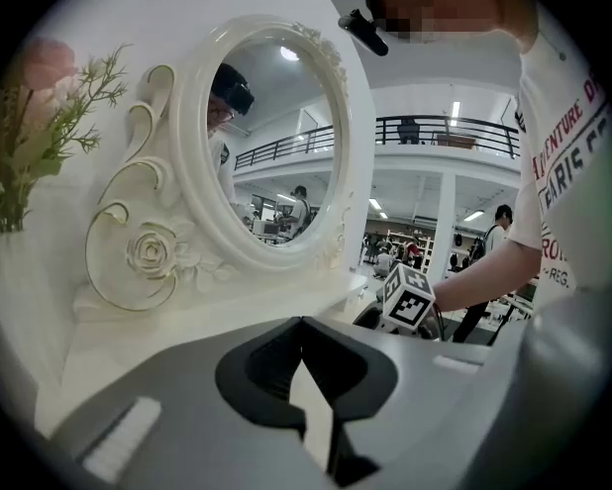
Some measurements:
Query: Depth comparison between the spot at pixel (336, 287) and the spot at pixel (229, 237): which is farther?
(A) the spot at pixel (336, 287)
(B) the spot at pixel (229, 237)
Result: A
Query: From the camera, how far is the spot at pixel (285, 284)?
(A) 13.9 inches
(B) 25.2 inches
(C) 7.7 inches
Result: A
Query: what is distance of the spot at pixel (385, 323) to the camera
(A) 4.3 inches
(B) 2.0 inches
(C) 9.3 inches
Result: C
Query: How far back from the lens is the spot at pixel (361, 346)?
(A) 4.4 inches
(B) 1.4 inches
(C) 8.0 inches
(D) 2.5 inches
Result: D
